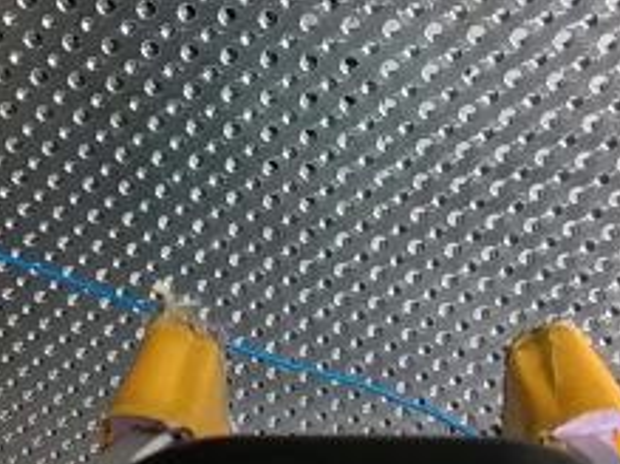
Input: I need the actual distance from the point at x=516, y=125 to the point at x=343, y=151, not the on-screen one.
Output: Roughly 8.7 cm.
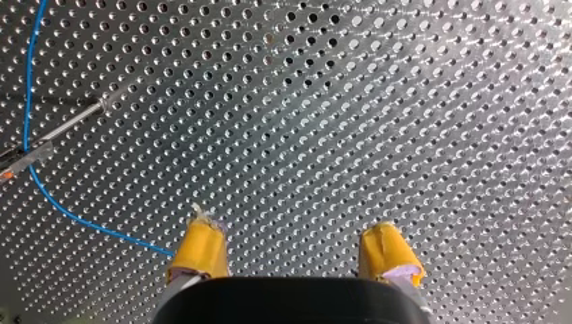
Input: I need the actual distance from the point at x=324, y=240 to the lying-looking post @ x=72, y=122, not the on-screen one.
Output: Roughly 29.0 cm.
